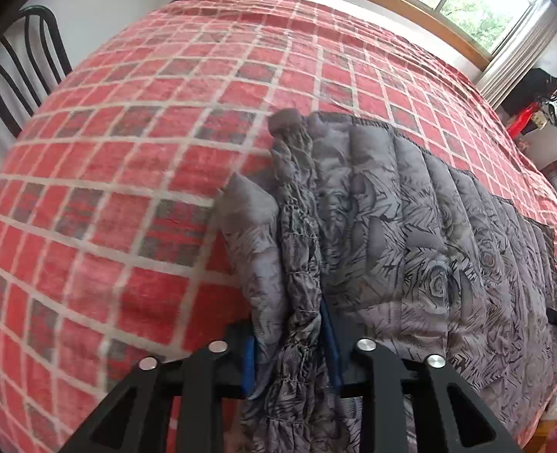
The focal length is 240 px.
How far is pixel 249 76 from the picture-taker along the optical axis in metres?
0.221

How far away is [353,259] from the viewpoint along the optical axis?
116 millimetres

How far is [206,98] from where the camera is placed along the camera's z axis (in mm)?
197

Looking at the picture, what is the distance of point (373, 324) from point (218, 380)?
0.260 feet

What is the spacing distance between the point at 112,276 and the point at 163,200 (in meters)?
0.063

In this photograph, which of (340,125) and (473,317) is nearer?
(473,317)

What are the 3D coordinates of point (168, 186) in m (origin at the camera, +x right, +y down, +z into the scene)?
(-0.079, -0.029, 0.154)

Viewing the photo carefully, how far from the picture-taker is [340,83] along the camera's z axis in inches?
9.77

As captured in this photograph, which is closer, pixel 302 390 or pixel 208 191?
pixel 302 390

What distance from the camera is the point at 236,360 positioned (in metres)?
0.071

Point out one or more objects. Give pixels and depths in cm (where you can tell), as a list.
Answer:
- black metal chair [20, 64]
- window [474, 14]
- large grey rose-print padded garment [424, 240]: 11.8 cm
- red plaid blanket [143, 140]: 16.8 cm

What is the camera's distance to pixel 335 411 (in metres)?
0.081

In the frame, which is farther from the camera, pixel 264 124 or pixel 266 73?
pixel 266 73

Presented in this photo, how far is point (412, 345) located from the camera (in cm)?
9.6

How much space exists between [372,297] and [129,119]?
24.6cm

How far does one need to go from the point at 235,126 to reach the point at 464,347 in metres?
0.235

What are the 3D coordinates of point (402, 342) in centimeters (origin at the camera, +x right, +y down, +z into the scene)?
(6.3, 5.9, 9.8)

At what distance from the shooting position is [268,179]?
0.434 feet
